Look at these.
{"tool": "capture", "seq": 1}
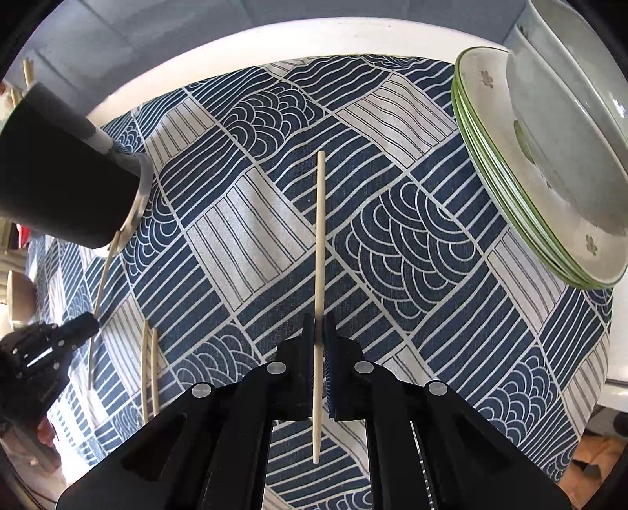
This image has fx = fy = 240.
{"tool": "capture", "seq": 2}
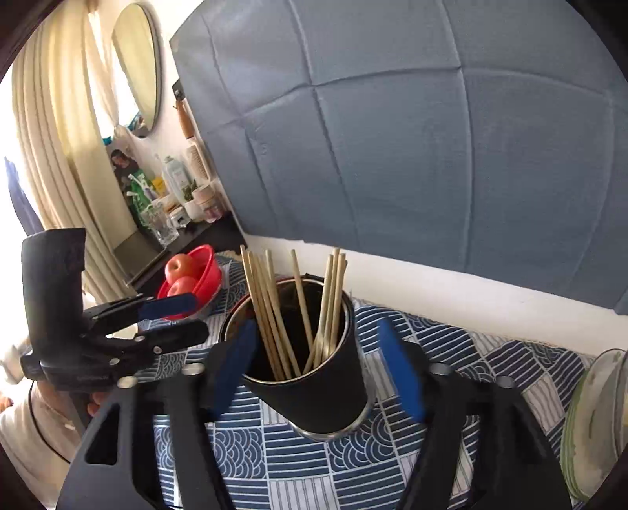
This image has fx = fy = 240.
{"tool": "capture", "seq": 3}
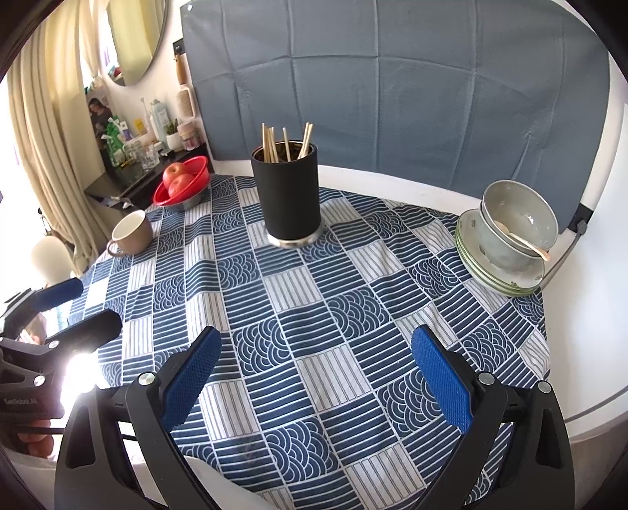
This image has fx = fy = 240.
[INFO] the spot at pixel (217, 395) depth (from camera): 26 centimetres
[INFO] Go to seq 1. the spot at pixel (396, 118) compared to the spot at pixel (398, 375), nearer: the spot at pixel (398, 375)
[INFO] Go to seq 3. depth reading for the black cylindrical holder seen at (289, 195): 37 centimetres
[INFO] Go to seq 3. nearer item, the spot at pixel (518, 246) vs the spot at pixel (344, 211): the spot at pixel (518, 246)
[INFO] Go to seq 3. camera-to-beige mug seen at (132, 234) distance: 41 centimetres
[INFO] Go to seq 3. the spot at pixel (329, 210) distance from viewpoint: 50 centimetres
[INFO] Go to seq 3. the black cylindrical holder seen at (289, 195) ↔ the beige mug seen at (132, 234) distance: 36 centimetres
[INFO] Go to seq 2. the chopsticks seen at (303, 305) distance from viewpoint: 21 centimetres
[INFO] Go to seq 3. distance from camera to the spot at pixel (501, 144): 37 centimetres
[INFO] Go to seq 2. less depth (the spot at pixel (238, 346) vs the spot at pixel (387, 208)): the spot at pixel (238, 346)
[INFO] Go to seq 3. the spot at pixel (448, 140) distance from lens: 44 centimetres
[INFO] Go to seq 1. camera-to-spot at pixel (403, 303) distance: 13 centimetres
